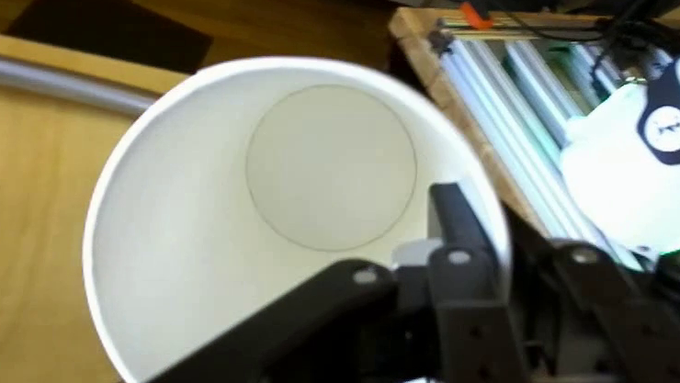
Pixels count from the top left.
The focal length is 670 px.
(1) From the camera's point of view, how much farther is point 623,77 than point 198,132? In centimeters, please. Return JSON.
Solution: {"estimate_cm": 64.6}
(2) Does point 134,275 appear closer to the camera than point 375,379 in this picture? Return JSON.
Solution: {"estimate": false}
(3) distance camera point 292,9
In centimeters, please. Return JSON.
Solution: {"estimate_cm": 205.0}
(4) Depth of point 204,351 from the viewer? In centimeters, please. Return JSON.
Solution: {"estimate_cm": 10.4}
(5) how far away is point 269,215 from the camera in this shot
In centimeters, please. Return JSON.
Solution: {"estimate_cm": 21.7}
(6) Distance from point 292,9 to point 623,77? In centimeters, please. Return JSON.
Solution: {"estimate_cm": 138.7}
